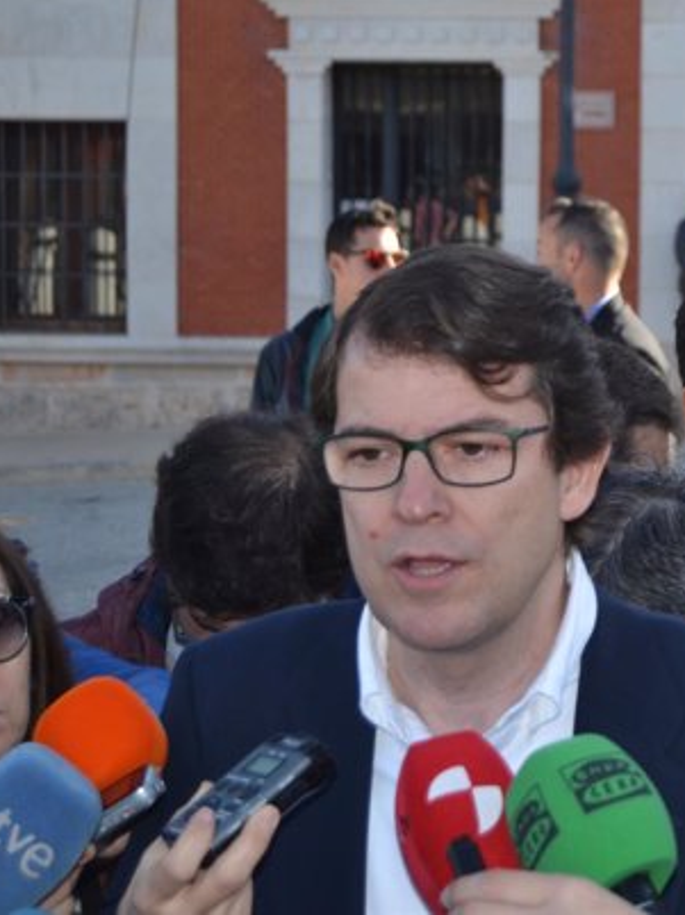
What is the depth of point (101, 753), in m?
2.949
